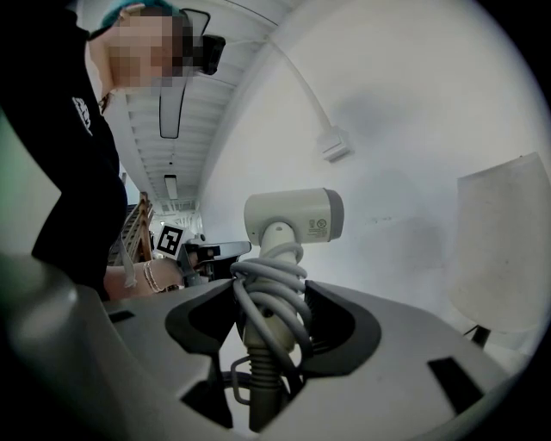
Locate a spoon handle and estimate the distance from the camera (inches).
I can't spot any spoon handle.
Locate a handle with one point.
278,236
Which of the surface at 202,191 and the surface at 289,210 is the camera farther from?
The surface at 202,191 is farther.
